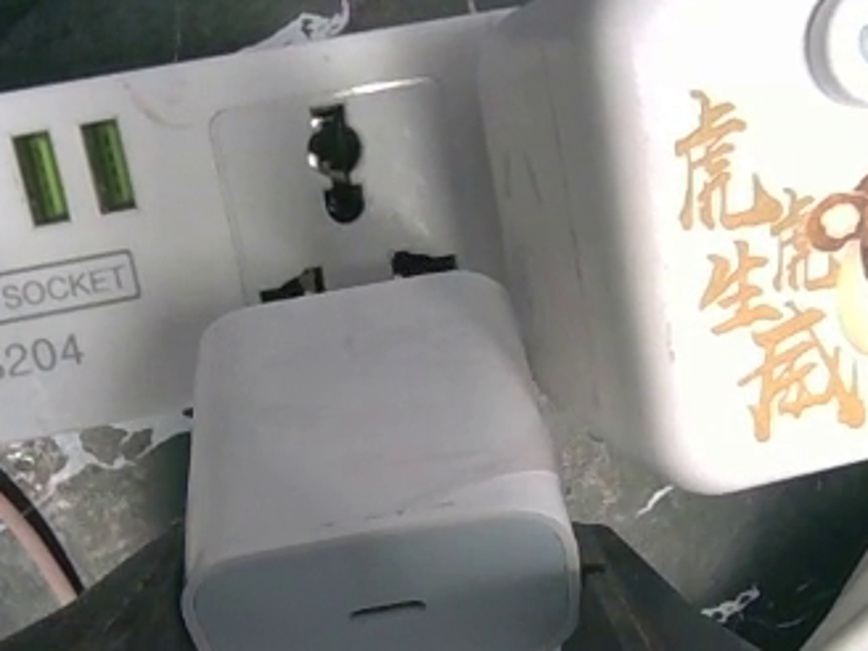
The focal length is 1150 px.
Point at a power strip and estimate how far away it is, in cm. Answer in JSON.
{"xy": [22, 236], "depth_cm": 16.0}
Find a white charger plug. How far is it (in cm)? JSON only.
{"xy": [379, 554], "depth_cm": 11.7}
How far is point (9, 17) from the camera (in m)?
0.18
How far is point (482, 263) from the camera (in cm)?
17.2
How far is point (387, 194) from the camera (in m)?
0.17
